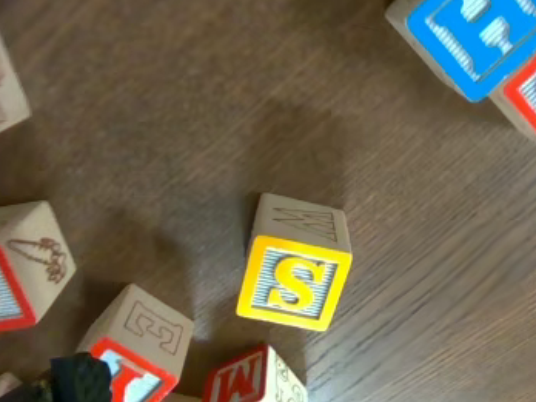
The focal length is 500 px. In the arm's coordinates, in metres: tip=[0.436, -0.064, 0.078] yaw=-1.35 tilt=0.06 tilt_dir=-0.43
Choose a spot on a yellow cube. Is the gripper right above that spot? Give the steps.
Yellow cube: at (298, 265)
Where the gripper would land: (321, 225)
Offset right in the image ≈ -0.007 m
Offset up in the image ≈ -0.010 m
Image right, in the arm's axes = (cos(yaw), sin(yaw)) = (cos(-1.35), sin(-1.35)) = (0.219, -0.976)
Image up, in the arm's axes = (-sin(yaw), cos(yaw)) = (0.976, 0.219)
Move = offset right × image right + offset up × image up = -0.007 × (0.219, -0.976) + (-0.010) × (0.976, 0.219) = (-0.011, 0.005) m
New position = tip + move = (0.436, -0.064) + (-0.011, 0.005) = (0.425, -0.059) m
Length of the move = √((-0.011)² + 0.005²) = 0.012 m
Lined up (within 0.02 m)? 0.012 < 0.02, so yes
